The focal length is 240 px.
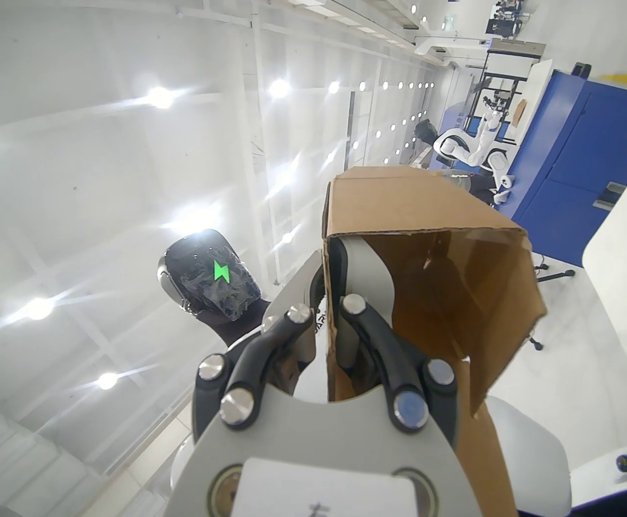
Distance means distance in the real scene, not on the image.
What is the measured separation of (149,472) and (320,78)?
22.191ft

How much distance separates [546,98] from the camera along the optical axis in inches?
33.52

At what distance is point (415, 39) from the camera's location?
5304 mm

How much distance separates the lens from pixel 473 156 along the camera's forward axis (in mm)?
1873

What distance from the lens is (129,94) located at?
226.4 centimetres

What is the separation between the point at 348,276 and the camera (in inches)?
3.77

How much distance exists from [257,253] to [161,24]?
322.7 cm

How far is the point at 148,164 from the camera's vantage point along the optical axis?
8.630ft

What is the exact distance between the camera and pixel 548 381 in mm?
1334

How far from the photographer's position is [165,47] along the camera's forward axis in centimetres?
232.6

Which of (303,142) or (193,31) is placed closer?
(193,31)

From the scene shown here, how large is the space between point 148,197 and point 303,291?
3385 millimetres

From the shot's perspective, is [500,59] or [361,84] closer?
[500,59]

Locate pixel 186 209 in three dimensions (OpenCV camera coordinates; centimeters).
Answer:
(-168.4, -66.3, 310.1)

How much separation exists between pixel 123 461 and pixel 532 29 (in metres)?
9.856

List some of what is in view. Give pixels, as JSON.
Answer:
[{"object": "carton", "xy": [417, 205]}]

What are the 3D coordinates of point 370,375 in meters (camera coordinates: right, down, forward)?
(0.019, 0.037, 0.076)
